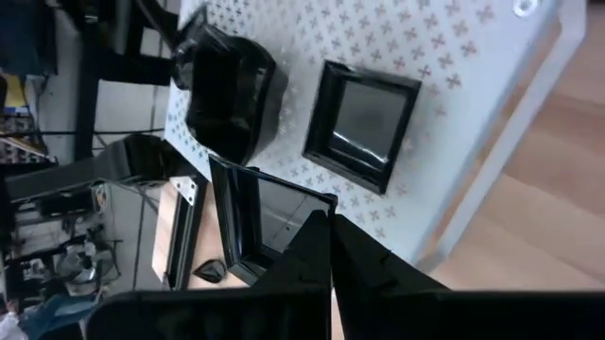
| point (x=355, y=111) depth estimate | 7 in |
| point (x=127, y=93) depth estimate | 109 in |
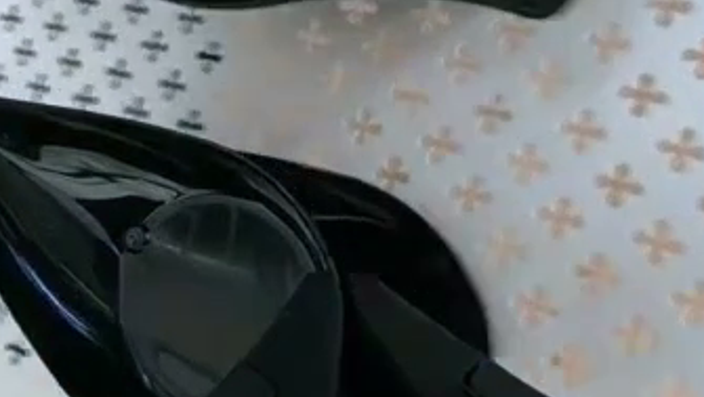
| point (x=22, y=232) depth estimate | 4 in |
| point (x=469, y=282) depth estimate | 5 in |
